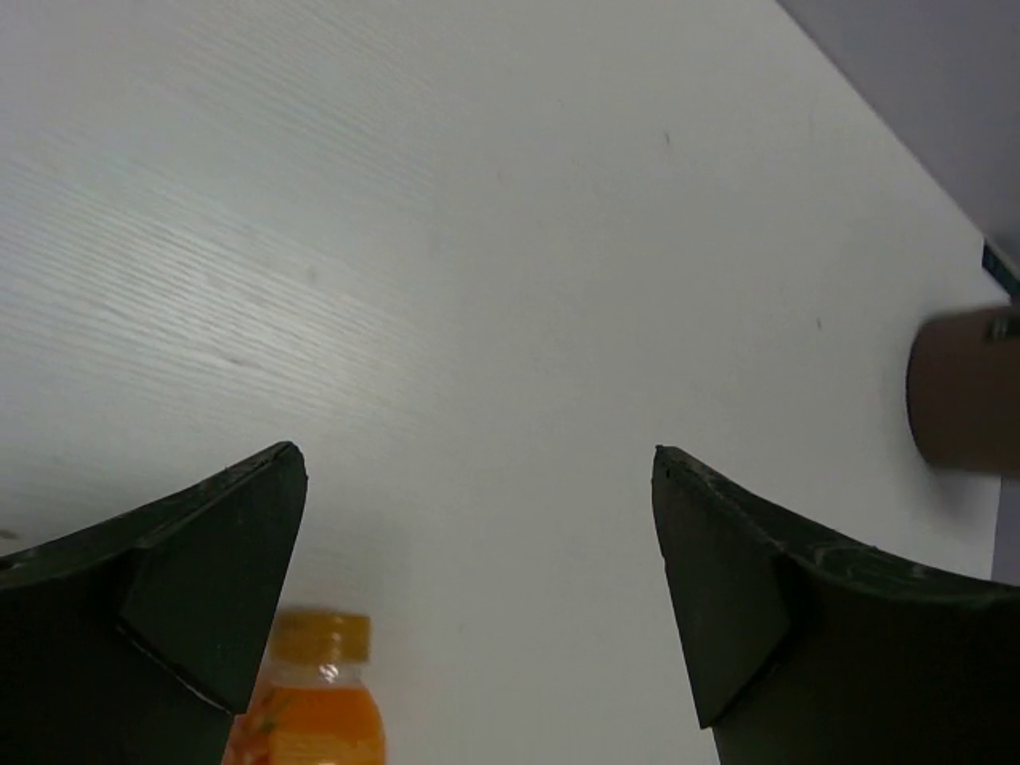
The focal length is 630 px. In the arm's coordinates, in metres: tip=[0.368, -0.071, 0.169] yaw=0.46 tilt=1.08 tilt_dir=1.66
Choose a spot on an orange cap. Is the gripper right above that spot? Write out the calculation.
Orange cap: pixel (313, 638)
Spot straight below the gripper: (288, 448)
Offset right in the picture ≈ 0.004 m
Offset up in the picture ≈ -0.076 m
Picture right, in the arm's axes = (cos(yaw), sin(yaw)) = (cos(0.46), sin(0.46)) = (0.896, 0.444)
Picture up, in the arm's axes = (-sin(yaw), cos(yaw)) = (-0.444, 0.896)
Move = offset right × picture right + offset up × picture up = 0.004 × (0.896, 0.444) + (-0.076) × (-0.444, 0.896) = (0.037, -0.066) m
Target = tip + move = (0.368, -0.071) + (0.037, -0.066) = (0.405, -0.137) m
Distance to move = √(0.037² + (-0.066)²) = 0.076 m
Lined up (within 0.02 m)? 0.076 ≥ 0.02, so no
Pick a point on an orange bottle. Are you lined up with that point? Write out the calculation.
Orange bottle: pixel (313, 716)
Spot straight below the gripper: (288, 448)
Offset right in the picture ≈ -0.001 m
Offset up in the picture ≈ -0.100 m
Picture right, in the arm's axes = (cos(yaw), sin(yaw)) = (cos(0.46), sin(0.46)) = (0.896, 0.444)
Picture up, in the arm's axes = (-sin(yaw), cos(yaw)) = (-0.444, 0.896)
Move = offset right × picture right + offset up × picture up = -0.001 × (0.896, 0.444) + (-0.100) × (-0.444, 0.896) = (0.044, -0.090) m
Target = tip + move = (0.368, -0.071) + (0.044, -0.090) = (0.412, -0.161) m
Distance to move = √(0.044² + (-0.090)²) = 0.100 m
Lined up (within 0.02 m)? 0.100 ≥ 0.02, so no
